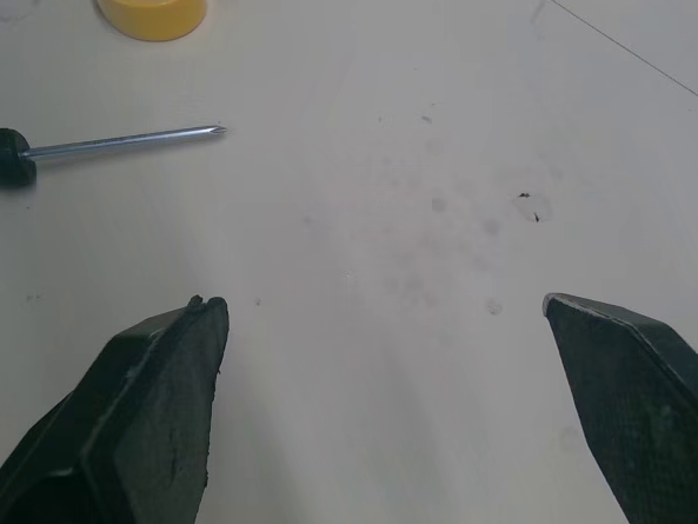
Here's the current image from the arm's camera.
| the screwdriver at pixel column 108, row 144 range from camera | 180 millimeters. |
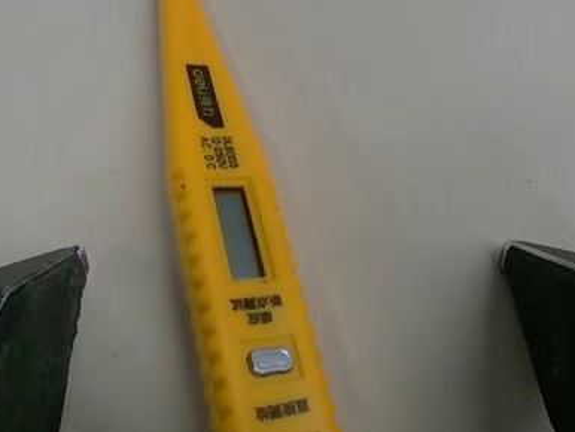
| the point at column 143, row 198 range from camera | 107 millimeters. |
